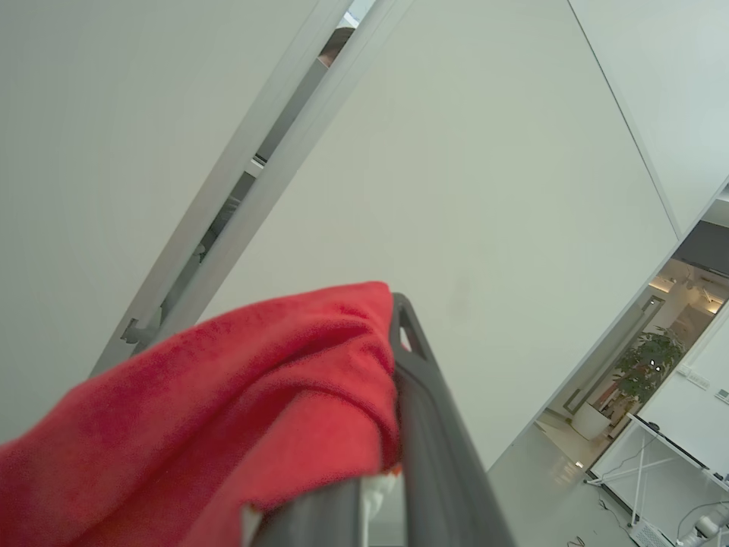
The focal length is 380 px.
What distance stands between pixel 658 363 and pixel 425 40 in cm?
429.6

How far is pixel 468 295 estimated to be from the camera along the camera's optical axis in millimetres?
742

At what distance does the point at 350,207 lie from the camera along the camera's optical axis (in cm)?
56.1

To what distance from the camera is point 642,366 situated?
3635 millimetres

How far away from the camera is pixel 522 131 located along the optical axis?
614 mm

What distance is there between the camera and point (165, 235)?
1.576ft

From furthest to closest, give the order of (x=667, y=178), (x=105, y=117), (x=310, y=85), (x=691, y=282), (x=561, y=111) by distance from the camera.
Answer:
(x=691, y=282) → (x=667, y=178) → (x=561, y=111) → (x=310, y=85) → (x=105, y=117)

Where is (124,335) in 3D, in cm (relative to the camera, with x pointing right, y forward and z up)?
(-33.3, 51.2, -8.6)

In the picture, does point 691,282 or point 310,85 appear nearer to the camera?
point 310,85

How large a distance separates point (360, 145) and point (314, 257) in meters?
0.180

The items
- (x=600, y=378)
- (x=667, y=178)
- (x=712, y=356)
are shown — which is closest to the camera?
(x=667, y=178)

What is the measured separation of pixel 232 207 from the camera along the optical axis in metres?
0.502

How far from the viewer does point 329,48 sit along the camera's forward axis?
448mm

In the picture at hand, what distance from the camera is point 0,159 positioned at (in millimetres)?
375

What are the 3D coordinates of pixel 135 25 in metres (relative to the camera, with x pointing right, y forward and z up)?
(-0.234, 0.369, 0.253)

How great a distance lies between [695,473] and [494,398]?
270.4 cm

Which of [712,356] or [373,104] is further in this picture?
[712,356]

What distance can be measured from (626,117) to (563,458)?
3270mm

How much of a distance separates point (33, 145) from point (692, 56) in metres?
1.067

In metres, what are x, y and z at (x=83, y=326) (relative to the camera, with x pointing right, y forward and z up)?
(-0.370, 0.484, -0.070)

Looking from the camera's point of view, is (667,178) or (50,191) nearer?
(50,191)

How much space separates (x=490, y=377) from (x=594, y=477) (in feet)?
9.844

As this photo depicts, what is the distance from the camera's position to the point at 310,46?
1.447ft
